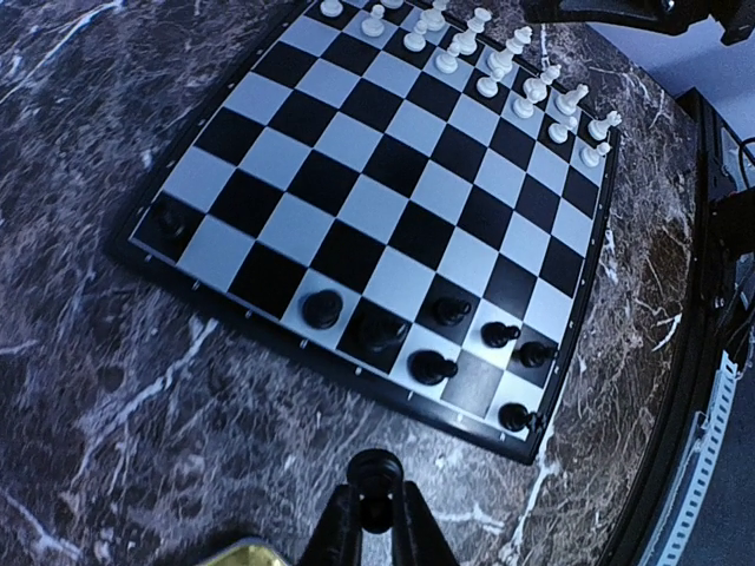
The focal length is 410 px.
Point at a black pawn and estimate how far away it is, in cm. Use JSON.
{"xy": [431, 368], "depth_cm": 20.4}
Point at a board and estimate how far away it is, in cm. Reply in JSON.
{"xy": [352, 170], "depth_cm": 22.5}
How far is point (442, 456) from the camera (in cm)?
22.4
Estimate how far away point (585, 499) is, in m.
0.238
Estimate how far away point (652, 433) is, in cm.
26.0
